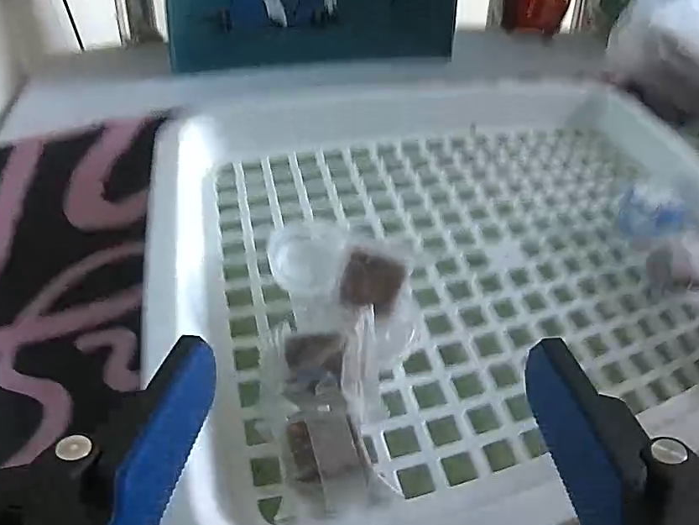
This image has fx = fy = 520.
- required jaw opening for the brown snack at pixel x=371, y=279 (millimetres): 22
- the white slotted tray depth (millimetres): 287
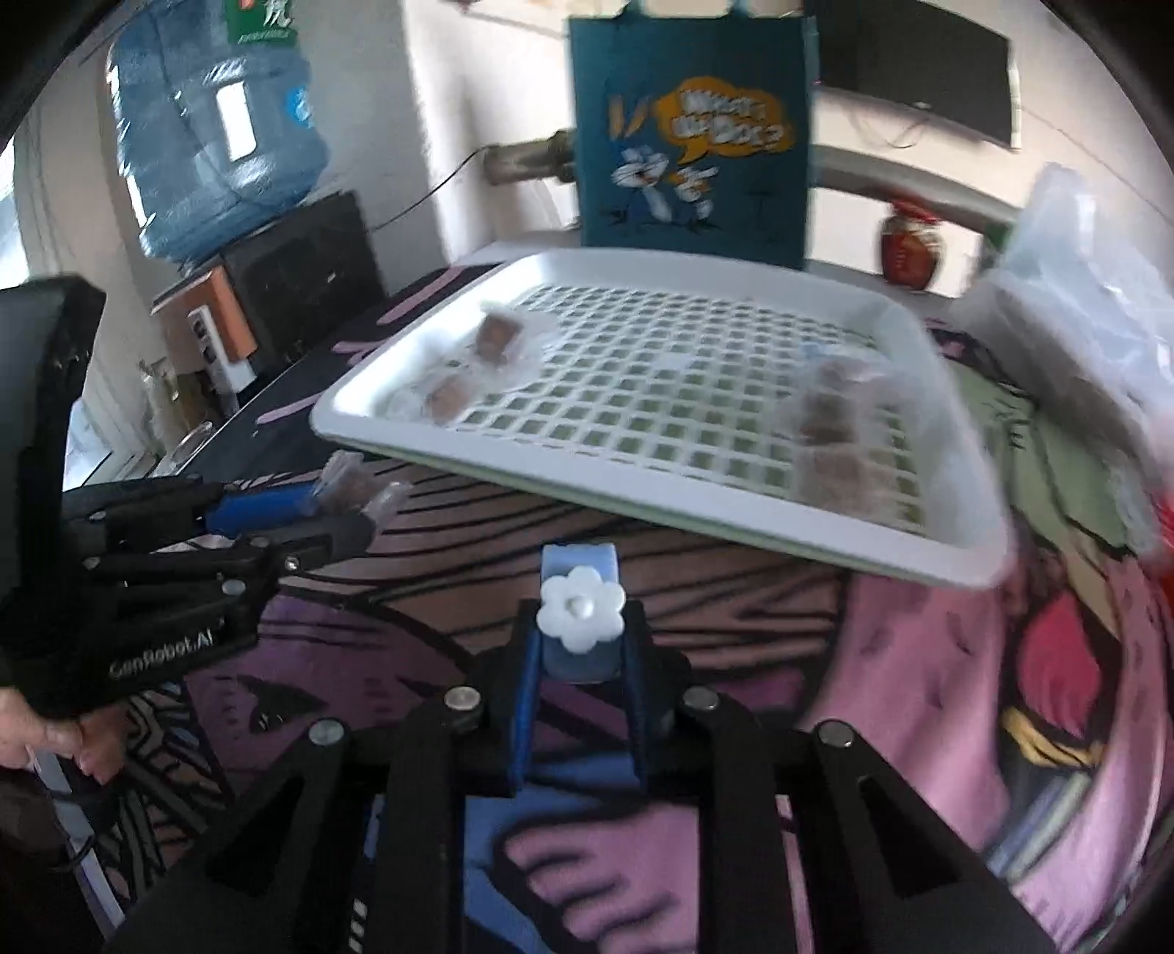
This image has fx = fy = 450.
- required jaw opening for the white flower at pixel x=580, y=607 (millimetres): 19
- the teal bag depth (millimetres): 334
